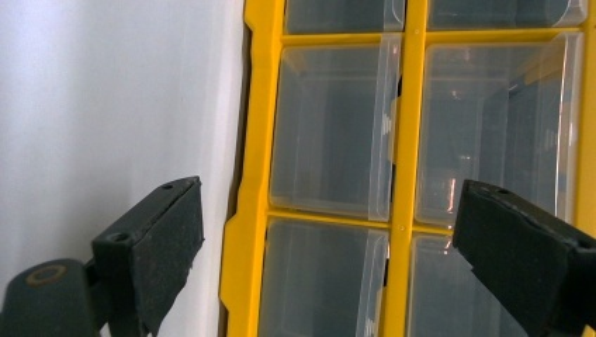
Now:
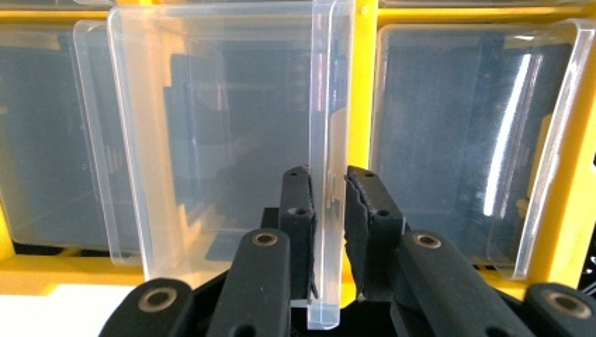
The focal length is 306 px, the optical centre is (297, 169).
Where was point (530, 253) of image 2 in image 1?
out of view
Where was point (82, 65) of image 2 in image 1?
[365, 259]
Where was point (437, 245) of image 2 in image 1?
on the gripper
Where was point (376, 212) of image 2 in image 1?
on the gripper
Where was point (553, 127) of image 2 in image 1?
out of view
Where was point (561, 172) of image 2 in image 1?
out of view
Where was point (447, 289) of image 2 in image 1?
on the gripper
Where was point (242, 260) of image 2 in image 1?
on the gripper
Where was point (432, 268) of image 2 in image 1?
on the gripper
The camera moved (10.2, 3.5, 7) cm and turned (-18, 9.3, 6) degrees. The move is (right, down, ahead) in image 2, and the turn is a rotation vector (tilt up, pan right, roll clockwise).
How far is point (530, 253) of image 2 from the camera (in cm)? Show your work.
Match in image 1: out of view, so can't triangulate
Depth ~ 14.4 cm
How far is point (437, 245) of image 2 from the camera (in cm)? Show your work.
Match in image 1: it moves with the camera, so can't triangulate
Depth ~ 7.1 cm
